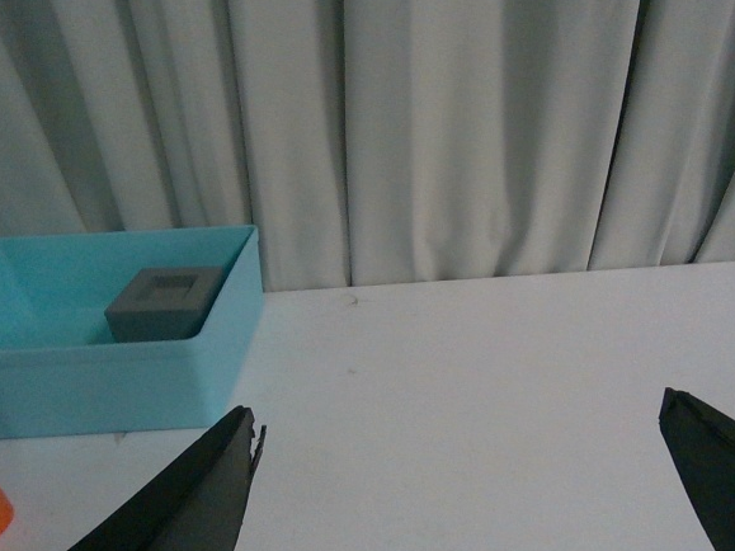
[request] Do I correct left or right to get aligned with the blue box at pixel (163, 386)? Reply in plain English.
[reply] Going by the photo, left.
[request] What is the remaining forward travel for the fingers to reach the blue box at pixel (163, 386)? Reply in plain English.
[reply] Close to 257 millimeters.
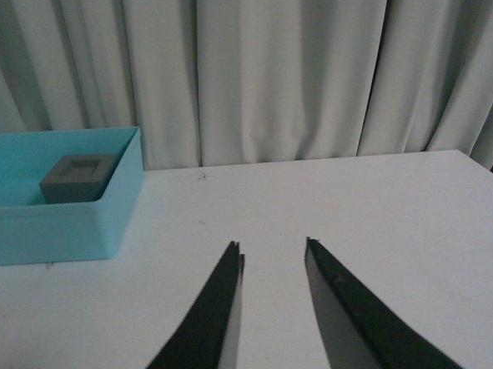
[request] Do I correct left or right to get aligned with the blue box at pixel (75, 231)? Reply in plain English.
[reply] Going by the photo, left.
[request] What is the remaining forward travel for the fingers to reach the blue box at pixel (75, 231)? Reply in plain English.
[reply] Close to 255 millimeters.
